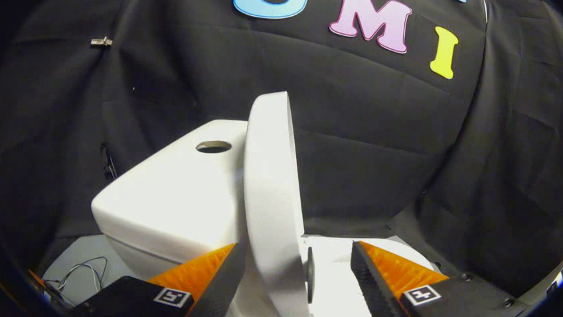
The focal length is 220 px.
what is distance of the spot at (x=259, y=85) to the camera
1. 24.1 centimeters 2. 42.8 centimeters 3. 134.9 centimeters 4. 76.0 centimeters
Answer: 4. 76.0 centimeters
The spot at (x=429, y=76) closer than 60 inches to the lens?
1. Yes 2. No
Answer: 1. Yes
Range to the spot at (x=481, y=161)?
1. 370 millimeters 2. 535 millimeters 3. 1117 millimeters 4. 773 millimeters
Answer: 4. 773 millimeters
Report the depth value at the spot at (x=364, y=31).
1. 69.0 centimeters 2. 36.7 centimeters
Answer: 1. 69.0 centimeters
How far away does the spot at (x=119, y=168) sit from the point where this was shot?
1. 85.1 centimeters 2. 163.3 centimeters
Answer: 1. 85.1 centimeters
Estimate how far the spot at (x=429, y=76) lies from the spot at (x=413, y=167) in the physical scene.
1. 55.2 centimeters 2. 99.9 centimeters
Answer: 1. 55.2 centimeters
